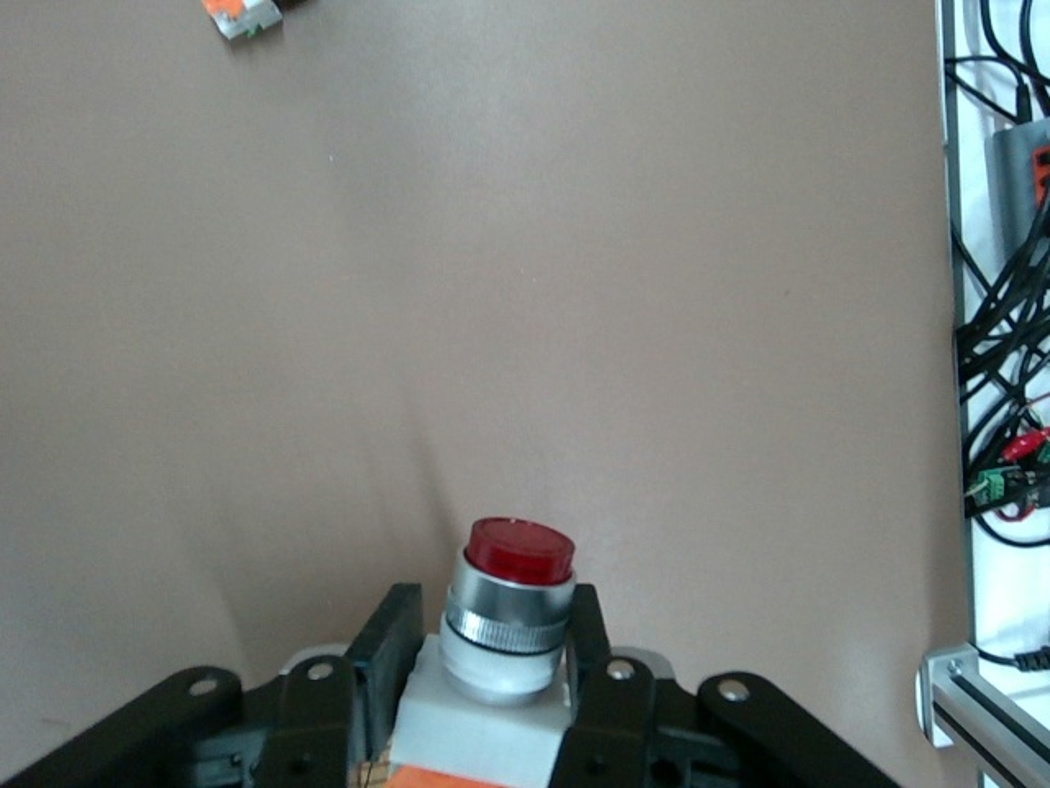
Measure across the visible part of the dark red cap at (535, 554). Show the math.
Real span ~ 2.3 cm
Edge pixels: (469, 538), (571, 564)
Span in the image = sqrt((571 - 469)**2 + (564 - 538)**2) = 105 px
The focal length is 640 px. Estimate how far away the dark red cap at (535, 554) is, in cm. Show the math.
Distance from the camera = focal length * real span / span in the image = 640 * 2.3 / 105 = 14.0 cm
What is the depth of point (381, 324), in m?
0.42
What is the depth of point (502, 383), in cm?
43.1
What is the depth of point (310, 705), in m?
0.10
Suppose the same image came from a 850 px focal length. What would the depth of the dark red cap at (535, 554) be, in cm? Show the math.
Distance from the camera = focal length * real span / span in the image = 850 * 2.3 / 105 = 18.6 cm
